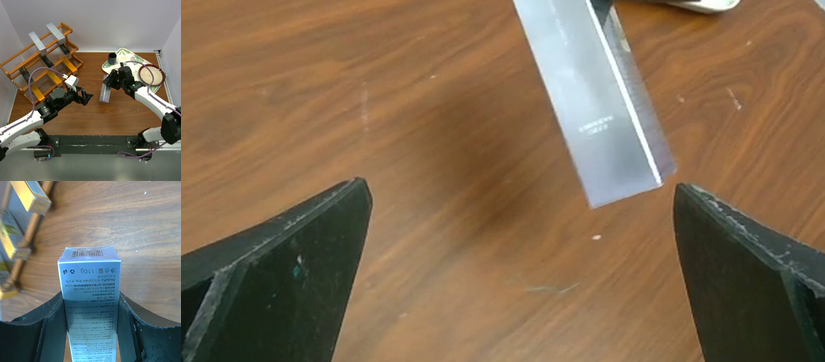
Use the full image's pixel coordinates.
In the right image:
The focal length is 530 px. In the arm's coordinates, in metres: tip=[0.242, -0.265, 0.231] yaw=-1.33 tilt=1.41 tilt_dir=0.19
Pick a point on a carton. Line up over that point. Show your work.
Carton: pixel (593, 92)
Spot straight below the gripper: (428, 330)
Gap right in the image: about 0.051 m
Gap up in the image: about 0.084 m
Image right, in the arm's axes = (cos(yaw), sin(yaw)) = (cos(-1.33), sin(-1.33)) = (0.238, -0.971)
Image up, in the arm's axes = (-sin(yaw), cos(yaw)) = (0.971, 0.238)
Move = gap right * image right + gap up * image up = 0.051 * (0.238, -0.971) + 0.084 * (0.971, 0.238) = (0.094, -0.030) m
Goal = tip + move = (0.242, -0.265) + (0.094, -0.030) = (0.336, -0.295) m
Length of the move = sqrt(0.094^2 + (-0.030)^2) = 0.099 m
Lined up before the move (within 0.02 m)? 0.099 >= 0.02, so no
